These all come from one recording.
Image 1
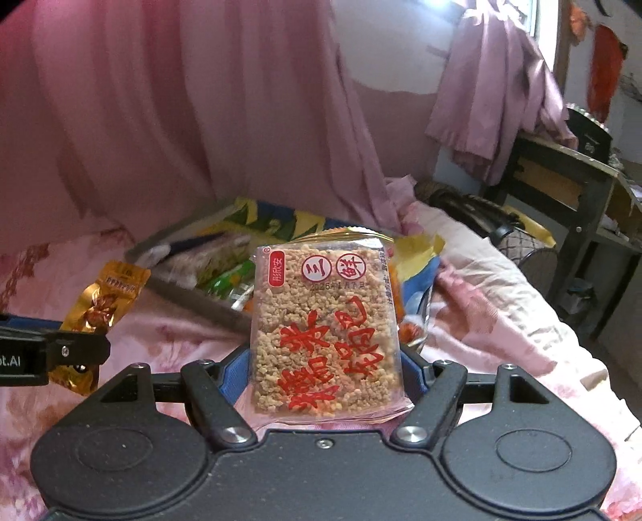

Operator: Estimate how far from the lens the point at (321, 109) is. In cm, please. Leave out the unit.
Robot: 44.2
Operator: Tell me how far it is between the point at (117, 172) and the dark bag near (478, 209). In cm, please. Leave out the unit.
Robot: 66.9
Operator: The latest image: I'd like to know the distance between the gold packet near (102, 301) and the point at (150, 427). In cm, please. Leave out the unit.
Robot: 15.4
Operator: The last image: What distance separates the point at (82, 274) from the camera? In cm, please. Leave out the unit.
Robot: 29.5
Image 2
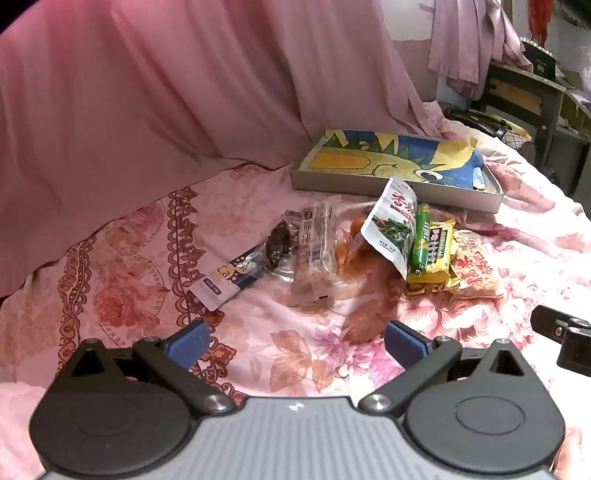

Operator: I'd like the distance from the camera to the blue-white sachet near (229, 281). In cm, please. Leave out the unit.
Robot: 28.5
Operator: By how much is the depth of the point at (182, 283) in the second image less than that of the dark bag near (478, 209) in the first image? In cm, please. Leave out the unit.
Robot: 23.6
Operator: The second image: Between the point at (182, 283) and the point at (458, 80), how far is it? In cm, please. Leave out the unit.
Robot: 95.9
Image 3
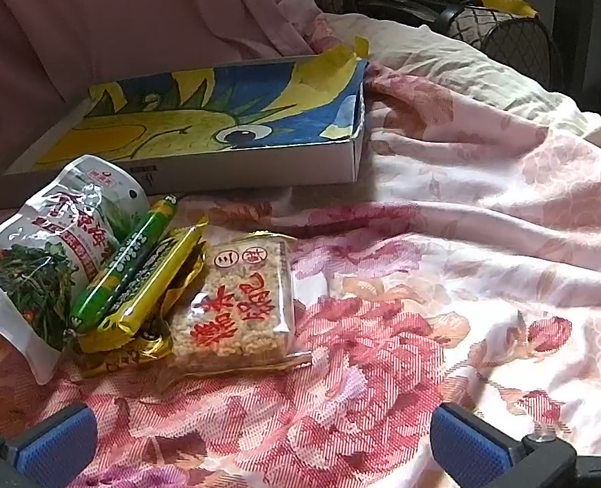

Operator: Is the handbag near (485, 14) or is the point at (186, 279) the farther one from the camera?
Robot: handbag near (485, 14)
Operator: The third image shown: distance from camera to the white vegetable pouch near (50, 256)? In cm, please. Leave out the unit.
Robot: 27.2
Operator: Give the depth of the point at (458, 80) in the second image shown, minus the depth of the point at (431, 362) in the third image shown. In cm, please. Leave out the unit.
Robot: 37.8
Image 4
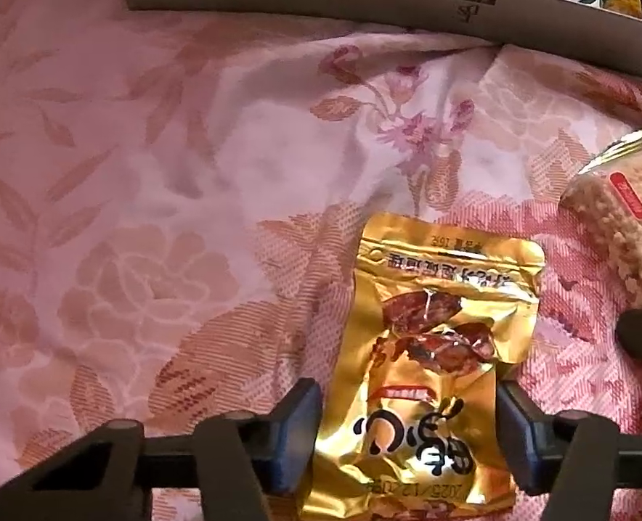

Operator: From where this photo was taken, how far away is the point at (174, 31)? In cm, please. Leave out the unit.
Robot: 24.5
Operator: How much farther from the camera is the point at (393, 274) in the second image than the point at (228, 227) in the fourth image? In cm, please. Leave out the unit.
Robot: 10.8
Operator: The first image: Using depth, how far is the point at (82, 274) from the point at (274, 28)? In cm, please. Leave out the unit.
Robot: 49.9
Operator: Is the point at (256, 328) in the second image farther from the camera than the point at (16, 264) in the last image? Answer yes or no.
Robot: Yes.
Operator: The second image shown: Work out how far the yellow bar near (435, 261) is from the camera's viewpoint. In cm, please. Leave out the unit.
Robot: 27.7
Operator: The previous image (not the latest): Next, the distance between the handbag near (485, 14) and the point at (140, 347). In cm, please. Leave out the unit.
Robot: 57.9
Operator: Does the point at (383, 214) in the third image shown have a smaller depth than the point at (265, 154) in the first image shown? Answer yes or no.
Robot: Yes.
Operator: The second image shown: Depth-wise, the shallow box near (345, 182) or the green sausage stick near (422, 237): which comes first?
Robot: green sausage stick
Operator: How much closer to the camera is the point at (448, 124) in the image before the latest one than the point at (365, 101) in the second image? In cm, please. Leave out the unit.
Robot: 12.6
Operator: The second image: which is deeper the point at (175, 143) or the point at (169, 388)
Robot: point at (175, 143)
